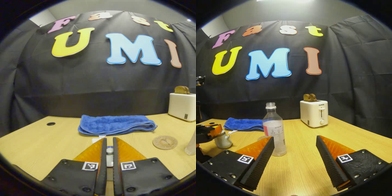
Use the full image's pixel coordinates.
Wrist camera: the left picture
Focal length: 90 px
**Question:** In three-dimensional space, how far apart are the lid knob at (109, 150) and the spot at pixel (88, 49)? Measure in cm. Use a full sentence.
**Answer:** Taking depth into account, the lid knob at (109, 150) and the spot at pixel (88, 49) are 64.8 cm apart.

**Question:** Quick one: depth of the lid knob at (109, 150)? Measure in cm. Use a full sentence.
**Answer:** The lid knob at (109, 150) has a depth from the camera of 9.2 cm.

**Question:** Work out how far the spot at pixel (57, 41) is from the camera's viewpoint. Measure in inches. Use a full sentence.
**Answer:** From where the picture was taken, the spot at pixel (57, 41) is about 21.3 in away.

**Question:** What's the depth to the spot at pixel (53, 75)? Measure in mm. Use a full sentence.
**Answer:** The distance between the lens and the spot at pixel (53, 75) is 561 mm.

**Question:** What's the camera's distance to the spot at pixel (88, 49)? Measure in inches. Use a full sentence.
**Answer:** Relative to the camera, the spot at pixel (88, 49) sits at a depth of 20.8 in.

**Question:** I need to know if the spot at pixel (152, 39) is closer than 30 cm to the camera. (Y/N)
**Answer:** N

